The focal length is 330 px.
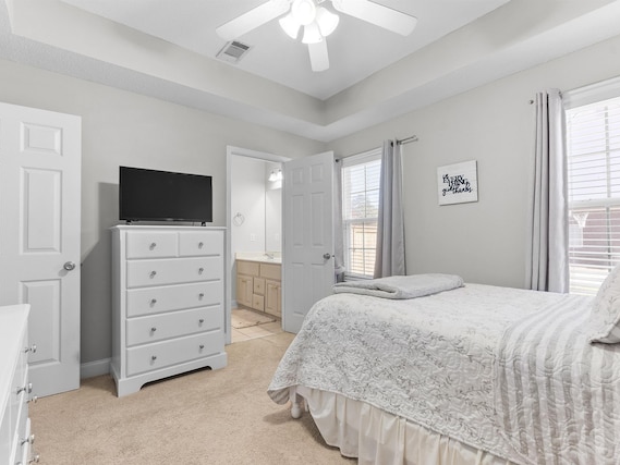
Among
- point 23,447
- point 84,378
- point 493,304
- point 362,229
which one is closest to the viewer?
point 23,447

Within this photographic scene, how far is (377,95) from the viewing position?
3.18 meters

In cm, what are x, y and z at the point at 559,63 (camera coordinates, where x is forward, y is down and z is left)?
(239, -125, -185)

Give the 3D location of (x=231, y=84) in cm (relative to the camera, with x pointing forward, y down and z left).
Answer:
(312, -139, 73)

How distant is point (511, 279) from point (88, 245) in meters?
3.45

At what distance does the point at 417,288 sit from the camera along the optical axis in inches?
75.2

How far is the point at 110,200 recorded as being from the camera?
287 cm

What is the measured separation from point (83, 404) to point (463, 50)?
3.71 metres

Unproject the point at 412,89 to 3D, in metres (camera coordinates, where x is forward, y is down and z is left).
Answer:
(2.90, -1.26, -0.91)

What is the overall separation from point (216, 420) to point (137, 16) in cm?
283

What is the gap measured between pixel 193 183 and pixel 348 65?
1.82 metres

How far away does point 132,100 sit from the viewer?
2.97m

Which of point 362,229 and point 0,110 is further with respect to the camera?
point 362,229

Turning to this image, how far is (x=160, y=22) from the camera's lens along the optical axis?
99.0 inches

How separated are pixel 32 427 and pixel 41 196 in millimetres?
1466

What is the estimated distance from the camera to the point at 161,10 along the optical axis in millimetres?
2379

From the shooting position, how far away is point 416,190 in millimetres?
3362

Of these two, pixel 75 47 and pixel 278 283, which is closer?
pixel 75 47

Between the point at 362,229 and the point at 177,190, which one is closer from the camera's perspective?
the point at 177,190

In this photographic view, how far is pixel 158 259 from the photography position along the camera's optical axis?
2.56 m

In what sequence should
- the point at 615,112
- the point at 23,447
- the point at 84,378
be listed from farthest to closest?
the point at 84,378 → the point at 615,112 → the point at 23,447

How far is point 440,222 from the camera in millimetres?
3147

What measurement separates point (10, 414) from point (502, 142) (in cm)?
322
